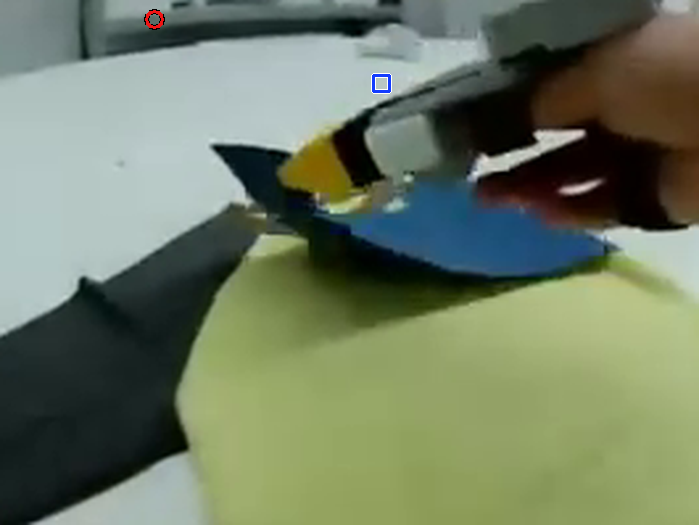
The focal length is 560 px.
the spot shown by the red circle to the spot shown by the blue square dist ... 145cm
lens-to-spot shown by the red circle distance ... 188cm
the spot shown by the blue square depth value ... 84cm
